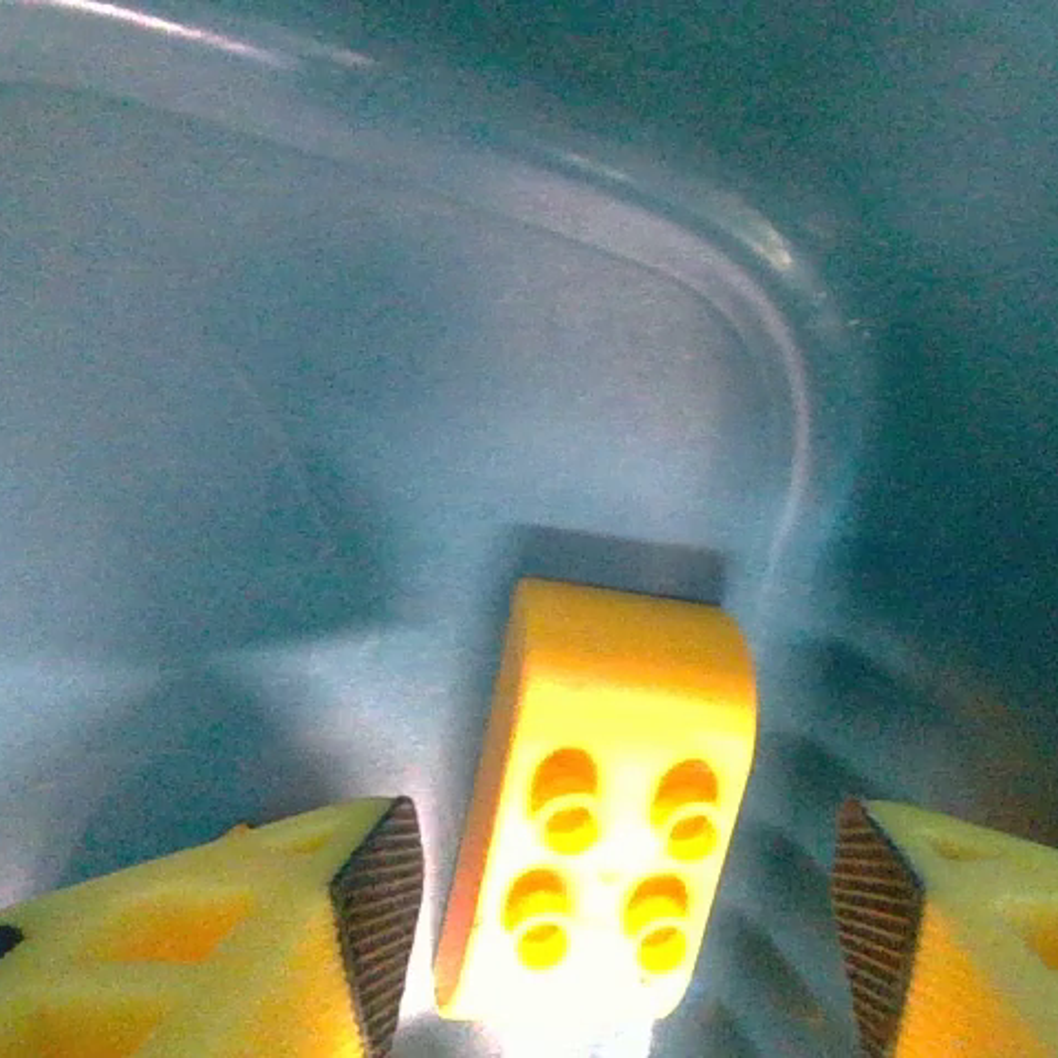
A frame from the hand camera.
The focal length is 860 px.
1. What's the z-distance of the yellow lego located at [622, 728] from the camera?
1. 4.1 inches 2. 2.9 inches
1. 4.1 inches
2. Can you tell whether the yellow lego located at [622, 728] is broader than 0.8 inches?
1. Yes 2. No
1. Yes
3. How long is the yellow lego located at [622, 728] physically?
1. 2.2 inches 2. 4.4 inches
1. 2.2 inches
